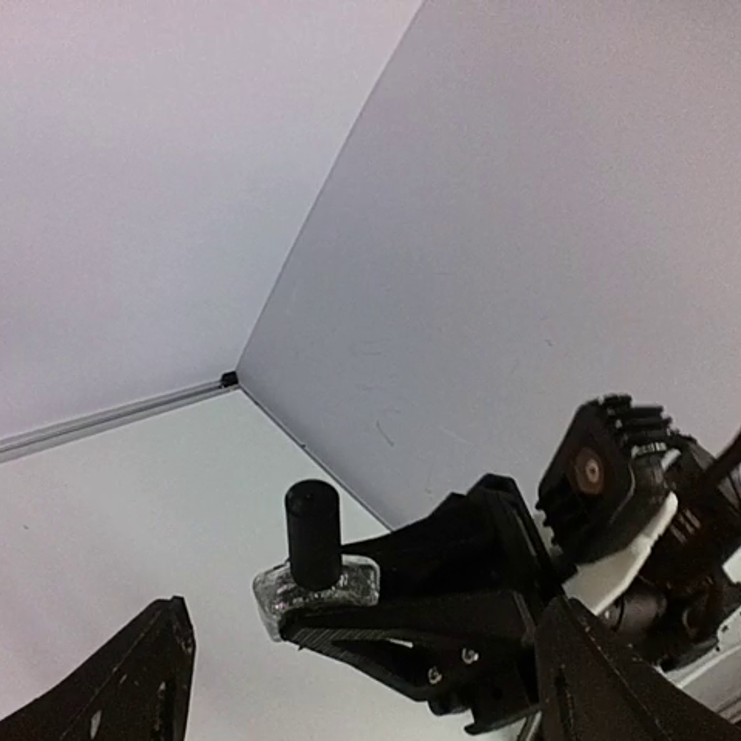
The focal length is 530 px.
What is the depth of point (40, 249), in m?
0.479
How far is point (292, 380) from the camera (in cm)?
90.0
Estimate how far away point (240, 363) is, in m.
0.960
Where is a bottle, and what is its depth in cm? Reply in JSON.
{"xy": [317, 578], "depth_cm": 14.4}
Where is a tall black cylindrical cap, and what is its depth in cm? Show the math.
Pixel: (311, 500)
Endpoints: (288, 536), (339, 534)
Size in the image = √((339 − 288)² + (536 − 534)²) = 51 px
Real size ≈ 1.4 cm
Depth = focal length × real size / size in the image = 530 × 1.4 / 51 = 14.5 cm
